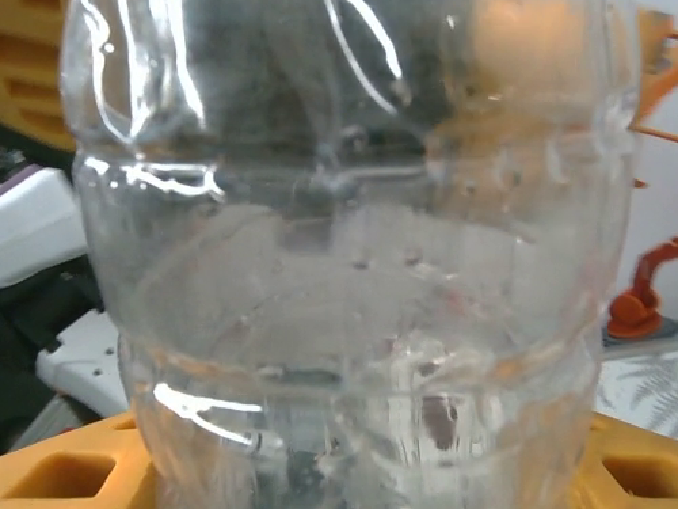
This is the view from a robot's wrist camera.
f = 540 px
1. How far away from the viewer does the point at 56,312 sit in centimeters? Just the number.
43.1
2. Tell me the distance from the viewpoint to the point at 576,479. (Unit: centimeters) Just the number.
6.7
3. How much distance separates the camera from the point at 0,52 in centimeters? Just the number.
7.6
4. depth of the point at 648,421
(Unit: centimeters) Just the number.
53.3
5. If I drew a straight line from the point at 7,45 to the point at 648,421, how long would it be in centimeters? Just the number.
61.6
